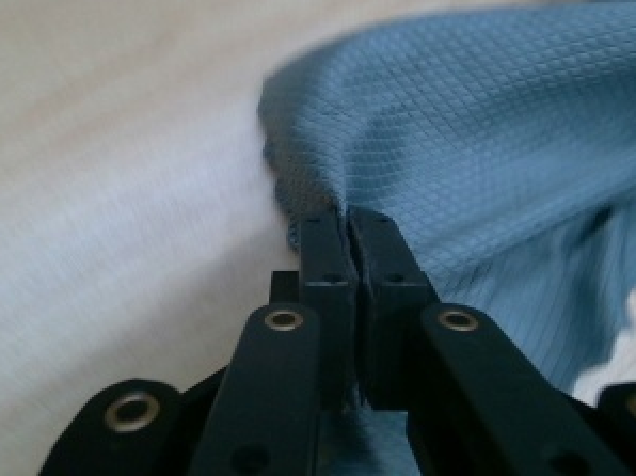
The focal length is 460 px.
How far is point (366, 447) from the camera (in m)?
0.090
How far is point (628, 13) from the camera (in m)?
0.139
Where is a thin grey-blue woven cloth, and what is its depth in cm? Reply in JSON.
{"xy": [517, 127], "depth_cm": 13.3}
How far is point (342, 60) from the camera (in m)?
0.117
